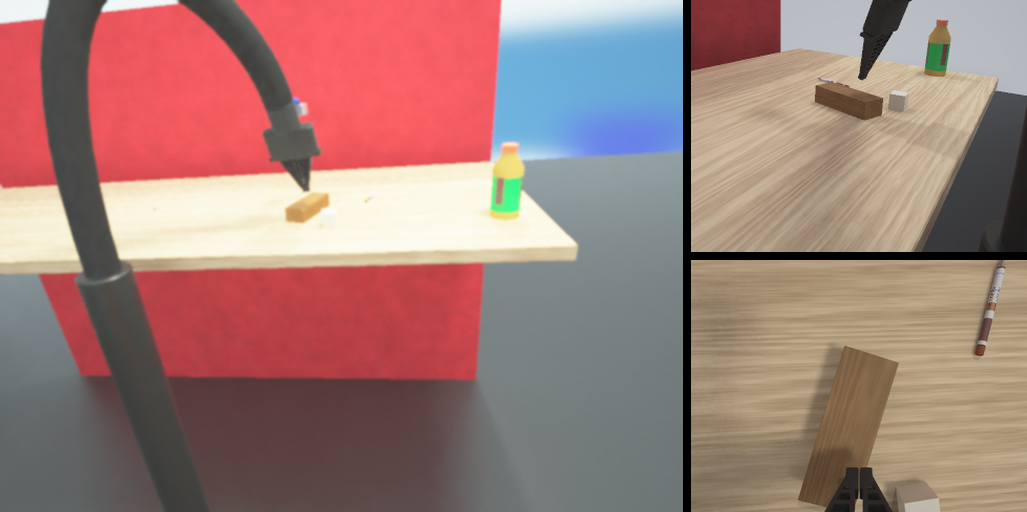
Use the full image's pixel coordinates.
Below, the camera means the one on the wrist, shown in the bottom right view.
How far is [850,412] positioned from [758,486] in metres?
0.117

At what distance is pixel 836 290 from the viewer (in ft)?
0.690

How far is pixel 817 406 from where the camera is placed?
0.697ft

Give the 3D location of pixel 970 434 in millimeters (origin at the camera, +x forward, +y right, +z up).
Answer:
(225, 111, -48)

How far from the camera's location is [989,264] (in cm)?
22.1

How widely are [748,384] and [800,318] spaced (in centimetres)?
7.7

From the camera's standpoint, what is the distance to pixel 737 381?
20.6 centimetres

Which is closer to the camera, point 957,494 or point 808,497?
point 808,497

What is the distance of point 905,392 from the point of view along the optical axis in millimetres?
219

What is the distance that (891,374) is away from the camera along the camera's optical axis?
0.183 meters

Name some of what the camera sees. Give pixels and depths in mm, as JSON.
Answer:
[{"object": "pen", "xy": [990, 309], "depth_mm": 215}, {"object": "block", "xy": [848, 423], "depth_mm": 182}]

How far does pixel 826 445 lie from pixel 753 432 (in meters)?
0.077

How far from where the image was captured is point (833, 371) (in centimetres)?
21.3

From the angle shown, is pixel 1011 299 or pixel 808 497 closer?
pixel 808 497

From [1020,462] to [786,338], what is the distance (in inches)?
10.37

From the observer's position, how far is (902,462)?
0.221m

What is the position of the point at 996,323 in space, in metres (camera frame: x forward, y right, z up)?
(0.223, 0.137, 0.062)
